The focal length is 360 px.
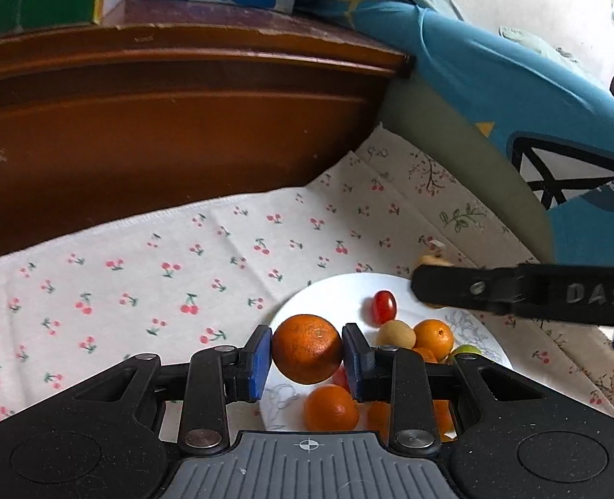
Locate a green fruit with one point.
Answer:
[466, 349]

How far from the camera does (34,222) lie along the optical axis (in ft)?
0.89

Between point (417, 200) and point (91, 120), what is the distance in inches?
12.03

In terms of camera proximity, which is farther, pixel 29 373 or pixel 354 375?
pixel 29 373

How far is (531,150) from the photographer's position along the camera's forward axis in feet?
0.84

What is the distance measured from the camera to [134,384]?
7.9 cm

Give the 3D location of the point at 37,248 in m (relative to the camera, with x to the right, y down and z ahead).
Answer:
(-0.218, 0.000, 0.234)

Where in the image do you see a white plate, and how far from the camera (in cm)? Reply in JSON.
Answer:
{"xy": [334, 293], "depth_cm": 27.8}

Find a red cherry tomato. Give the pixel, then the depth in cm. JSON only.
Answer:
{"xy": [384, 306], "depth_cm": 27.0}

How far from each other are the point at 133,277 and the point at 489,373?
243 millimetres

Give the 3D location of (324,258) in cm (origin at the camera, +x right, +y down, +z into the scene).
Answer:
(1.6, 0.8, 32.5)

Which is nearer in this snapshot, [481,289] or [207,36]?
[481,289]

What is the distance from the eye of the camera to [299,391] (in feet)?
0.70

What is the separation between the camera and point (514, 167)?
0.886 feet

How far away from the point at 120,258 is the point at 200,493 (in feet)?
0.81

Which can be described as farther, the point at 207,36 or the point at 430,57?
the point at 430,57

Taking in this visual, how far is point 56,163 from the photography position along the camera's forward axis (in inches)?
9.78

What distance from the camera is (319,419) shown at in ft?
0.60

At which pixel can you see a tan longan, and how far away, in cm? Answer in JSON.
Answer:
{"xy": [397, 334], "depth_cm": 24.4}

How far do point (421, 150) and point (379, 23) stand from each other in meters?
0.17

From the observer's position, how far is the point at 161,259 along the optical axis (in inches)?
10.63

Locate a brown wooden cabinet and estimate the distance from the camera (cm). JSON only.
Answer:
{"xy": [154, 128], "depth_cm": 27.9}

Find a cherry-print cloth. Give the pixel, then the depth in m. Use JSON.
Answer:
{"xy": [139, 278], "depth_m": 0.250}
